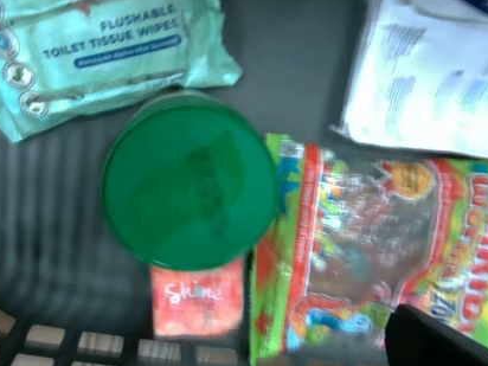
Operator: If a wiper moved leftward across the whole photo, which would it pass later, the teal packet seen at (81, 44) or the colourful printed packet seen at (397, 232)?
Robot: the teal packet
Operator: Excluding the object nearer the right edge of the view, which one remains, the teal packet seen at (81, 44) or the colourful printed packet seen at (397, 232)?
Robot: the teal packet
